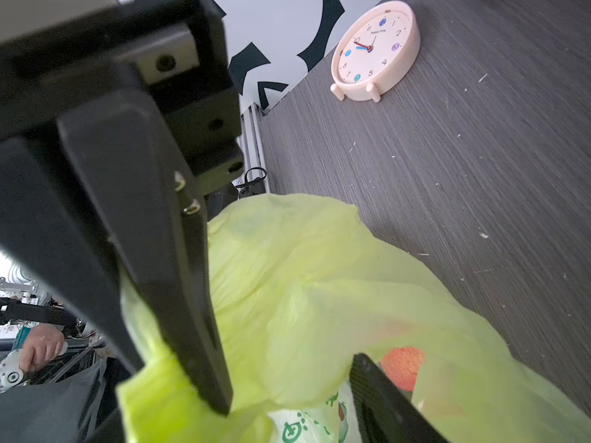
Prompt: The point at (161, 47) is how far from the camera?
[A] 113 millimetres
[B] 66 millimetres
Response: B

Prompt: how far between the point at (255, 75) and the point at (95, 153)
[A] 589 millimetres
[B] 1220 millimetres
Response: A

Prompt: What distance separates the point at (255, 75) from the camera?
[A] 145 millimetres
[B] 557 millimetres
[C] 285 millimetres
Response: B

Prompt: What is the Euclidean distance between the point at (184, 411) and the point at (161, 47)?
[A] 188 millimetres
[B] 95 millimetres
Response: B

Prompt: I need to know which of the point at (307, 179) and the point at (95, 153) is farther from the camera.
[A] the point at (95, 153)
[B] the point at (307, 179)
Response: B

Prompt: The point at (17, 308) or the point at (184, 411): which one is farther away from the camera?
[A] the point at (184, 411)
[B] the point at (17, 308)
Response: B

Prompt: Estimate the camera's range to the point at (287, 69).
[A] 822 millimetres
[B] 564 millimetres
Response: B

